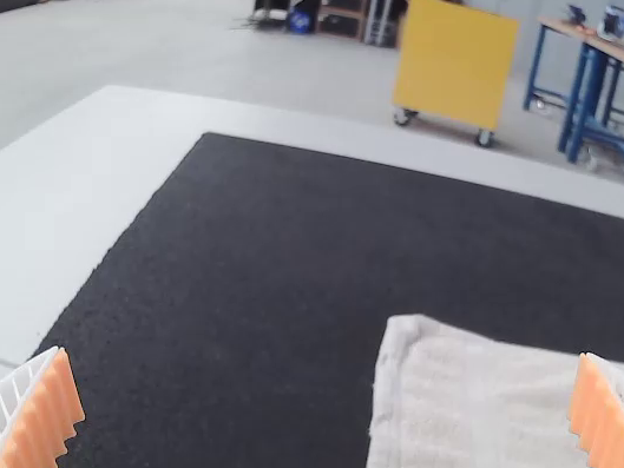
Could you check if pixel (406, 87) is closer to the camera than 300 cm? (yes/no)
No.
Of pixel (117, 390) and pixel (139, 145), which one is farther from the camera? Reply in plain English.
Of pixel (139, 145) and pixel (117, 390), the one farther from the camera is pixel (139, 145).
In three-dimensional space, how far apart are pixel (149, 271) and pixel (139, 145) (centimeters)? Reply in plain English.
The segment joining pixel (149, 271) and pixel (139, 145) has a length of 32.2 cm.
